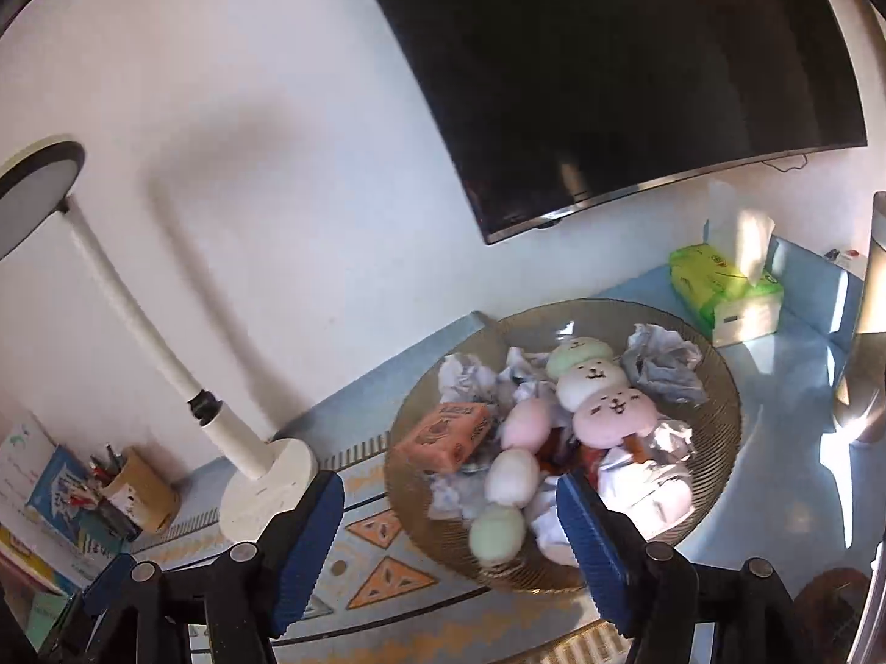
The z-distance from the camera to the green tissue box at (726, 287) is 294mm.
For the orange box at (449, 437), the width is 64mm.
